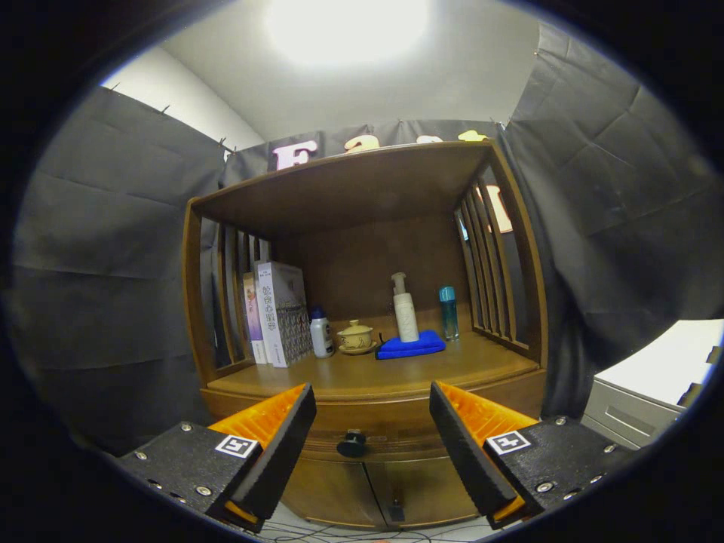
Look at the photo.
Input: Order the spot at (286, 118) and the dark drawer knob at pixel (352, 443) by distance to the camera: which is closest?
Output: the dark drawer knob at pixel (352, 443)
